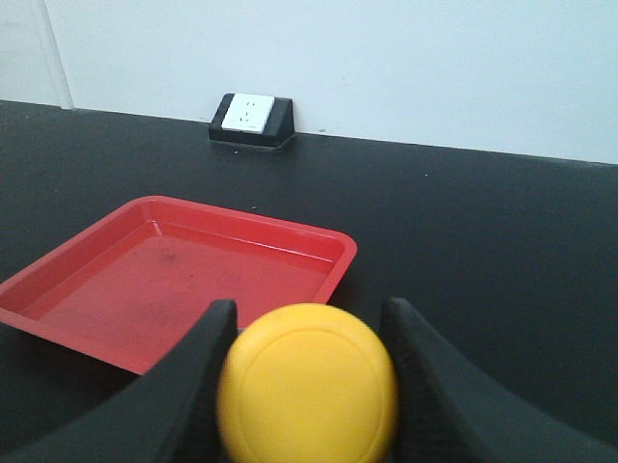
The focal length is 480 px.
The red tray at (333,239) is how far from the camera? 56.9cm
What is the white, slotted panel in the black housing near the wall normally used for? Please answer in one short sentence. It is normally used to supply electricity to devices that are plugged into it.
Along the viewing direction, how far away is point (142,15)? 97.1cm
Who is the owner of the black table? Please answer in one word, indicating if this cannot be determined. Indeterminable
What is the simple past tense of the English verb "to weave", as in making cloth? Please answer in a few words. The form is "wove".
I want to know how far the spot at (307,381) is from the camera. 10.2cm
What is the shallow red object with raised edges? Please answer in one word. Tray
